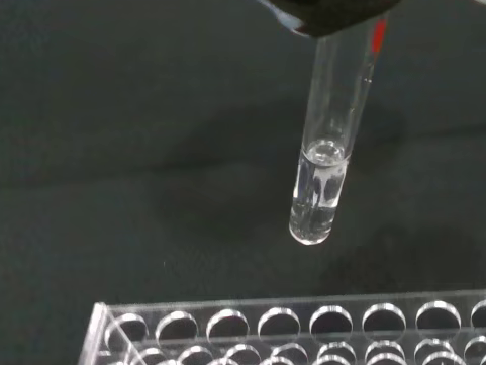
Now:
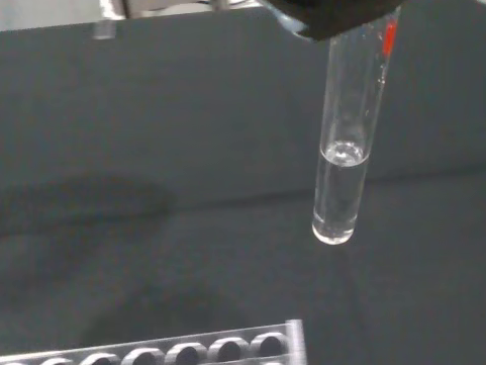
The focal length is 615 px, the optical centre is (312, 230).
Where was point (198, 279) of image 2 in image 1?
[447, 219]
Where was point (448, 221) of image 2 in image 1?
out of view
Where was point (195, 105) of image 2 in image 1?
[415, 16]
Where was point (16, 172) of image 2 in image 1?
[227, 95]
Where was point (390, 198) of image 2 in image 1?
out of view
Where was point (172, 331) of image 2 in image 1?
[425, 279]
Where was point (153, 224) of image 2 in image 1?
[384, 154]
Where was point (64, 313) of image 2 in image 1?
[297, 253]
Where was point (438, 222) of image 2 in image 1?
out of view
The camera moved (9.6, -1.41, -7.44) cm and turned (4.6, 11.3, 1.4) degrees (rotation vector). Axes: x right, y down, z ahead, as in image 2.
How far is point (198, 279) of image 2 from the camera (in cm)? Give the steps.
In image 1: (447, 219)
Lens distortion: small
Corrected for the turn = (447, 219) rotated by (-4.6, -11.3, -1.4) degrees = (324, 267)
Parallax in x = 324 - 198 = 126 px
Pixels from centre = 324 - 312 = 12 px
Depth = (focal length * move right - pixels from centre * move ahead) / parallax = (615 * 9.6 - 12 * (-7.44)) / 126 = (5904 - (-89.28)) / 126 = 5993.28 / 126 = 47.6 cm
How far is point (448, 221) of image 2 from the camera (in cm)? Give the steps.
In image 1: out of view, so can't triangulate
Depth ~ 52.7 cm
